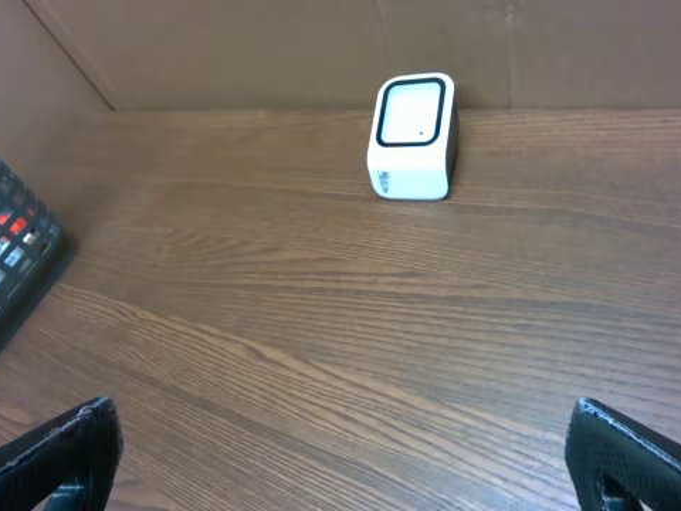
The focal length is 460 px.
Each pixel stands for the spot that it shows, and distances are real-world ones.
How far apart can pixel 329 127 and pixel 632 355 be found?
480mm

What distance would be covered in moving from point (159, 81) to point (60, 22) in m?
0.21

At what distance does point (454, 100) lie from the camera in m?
0.50

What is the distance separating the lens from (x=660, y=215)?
1.395 feet

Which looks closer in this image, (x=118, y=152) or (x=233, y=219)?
(x=233, y=219)

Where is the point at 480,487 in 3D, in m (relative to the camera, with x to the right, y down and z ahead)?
(0.106, 0.176, 0.347)

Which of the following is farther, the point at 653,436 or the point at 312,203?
the point at 312,203

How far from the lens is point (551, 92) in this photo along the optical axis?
0.54m

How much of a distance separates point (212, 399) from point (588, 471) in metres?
0.44

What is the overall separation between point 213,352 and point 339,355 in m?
0.15

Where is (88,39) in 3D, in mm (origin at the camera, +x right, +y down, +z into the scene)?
(-463, -398, 839)

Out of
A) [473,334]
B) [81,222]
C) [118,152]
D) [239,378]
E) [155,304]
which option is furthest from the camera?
[118,152]

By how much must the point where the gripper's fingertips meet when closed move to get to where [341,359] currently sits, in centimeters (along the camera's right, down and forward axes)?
(0.1, 6.7, 35.4)

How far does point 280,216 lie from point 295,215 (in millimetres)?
22

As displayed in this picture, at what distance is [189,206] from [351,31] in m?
0.33

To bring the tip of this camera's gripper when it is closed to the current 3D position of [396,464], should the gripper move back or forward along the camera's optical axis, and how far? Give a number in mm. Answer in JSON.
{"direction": "forward", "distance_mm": 282}

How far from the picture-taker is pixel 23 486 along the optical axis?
0.07 metres

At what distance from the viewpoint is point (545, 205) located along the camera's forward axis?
1.556ft

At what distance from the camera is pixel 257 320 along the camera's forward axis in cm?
51.1

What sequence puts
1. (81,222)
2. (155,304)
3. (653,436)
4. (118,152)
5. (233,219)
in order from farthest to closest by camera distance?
(118,152) > (81,222) > (233,219) > (155,304) > (653,436)

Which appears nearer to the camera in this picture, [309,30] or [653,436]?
[653,436]

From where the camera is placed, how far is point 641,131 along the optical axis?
487mm

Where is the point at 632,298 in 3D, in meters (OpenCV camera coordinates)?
(0.249, 0.037, 0.390)

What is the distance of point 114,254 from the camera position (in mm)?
669

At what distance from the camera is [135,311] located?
58.4cm

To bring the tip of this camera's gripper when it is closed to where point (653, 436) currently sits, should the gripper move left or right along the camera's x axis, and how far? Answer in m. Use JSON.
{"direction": "right", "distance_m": 0.051}

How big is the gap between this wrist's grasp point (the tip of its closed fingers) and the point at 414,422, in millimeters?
322
